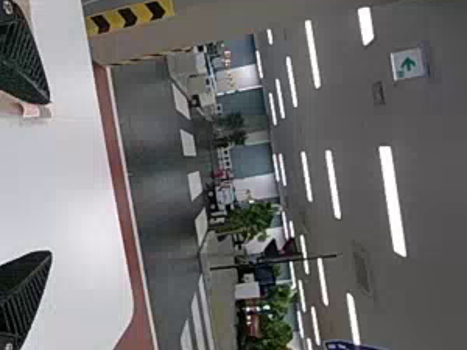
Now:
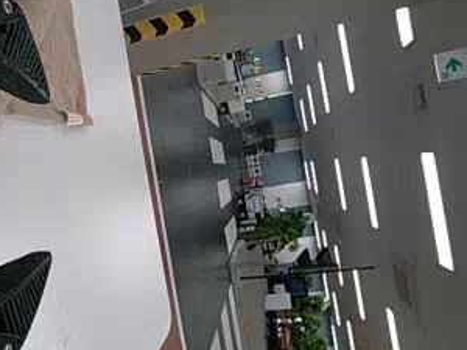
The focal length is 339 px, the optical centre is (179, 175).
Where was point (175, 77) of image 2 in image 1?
[145, 68]
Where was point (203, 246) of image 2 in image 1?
[173, 238]
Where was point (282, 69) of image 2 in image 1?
[252, 63]
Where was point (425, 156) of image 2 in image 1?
[383, 150]
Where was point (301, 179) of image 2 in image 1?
[269, 172]
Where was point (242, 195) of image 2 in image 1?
[212, 187]
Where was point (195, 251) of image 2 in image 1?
[165, 243]
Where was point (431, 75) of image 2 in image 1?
[389, 73]
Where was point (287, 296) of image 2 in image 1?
[255, 285]
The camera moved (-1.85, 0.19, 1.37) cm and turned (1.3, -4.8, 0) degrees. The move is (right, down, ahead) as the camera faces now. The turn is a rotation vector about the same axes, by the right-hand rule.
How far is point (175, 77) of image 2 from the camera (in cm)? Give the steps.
Match in image 1: (145, 68)
Lens distortion: small
With the camera's turn undone = (145, 68) rotated by (-1.3, 4.8, 0) degrees = (174, 77)
Disparity in x = 174 - 175 = -1 px, too small to triangulate
Depth by eye: about 480.8 cm
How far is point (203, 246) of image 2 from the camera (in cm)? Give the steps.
Match in image 1: (173, 238)
Lens distortion: small
With the camera's turn undone = (173, 238) rotated by (-1.3, 4.8, 0) degrees = (201, 246)
Disparity in x = 201 - 203 = -2 px, too small to triangulate
Depth by eye: about 475.2 cm
